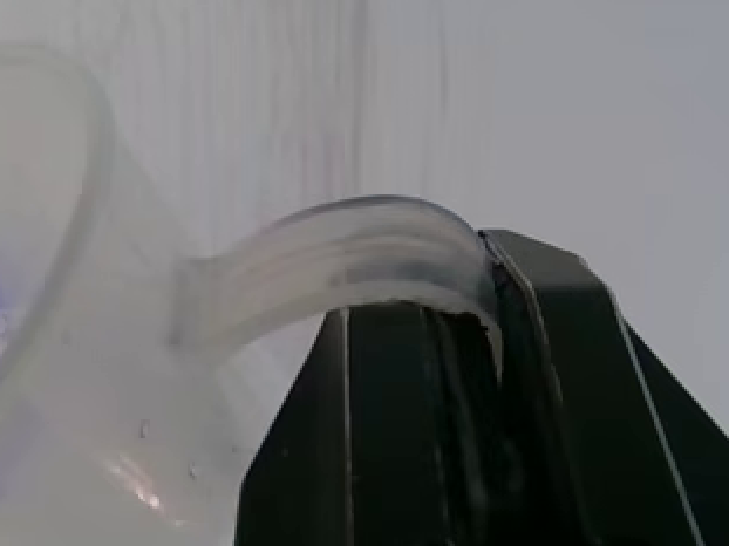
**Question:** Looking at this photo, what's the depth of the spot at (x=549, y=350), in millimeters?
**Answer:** Its depth is about 69 mm.

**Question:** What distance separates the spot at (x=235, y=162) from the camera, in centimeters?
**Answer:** Looks like 66.0 cm.

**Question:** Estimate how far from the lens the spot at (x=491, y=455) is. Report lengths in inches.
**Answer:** 2.7 in from the camera.

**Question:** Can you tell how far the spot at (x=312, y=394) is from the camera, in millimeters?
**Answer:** Its depth is about 68 mm.

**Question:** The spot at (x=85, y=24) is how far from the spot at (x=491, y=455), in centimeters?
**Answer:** About 63.1 cm apart.

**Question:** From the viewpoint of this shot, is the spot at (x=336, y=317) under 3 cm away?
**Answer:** nope

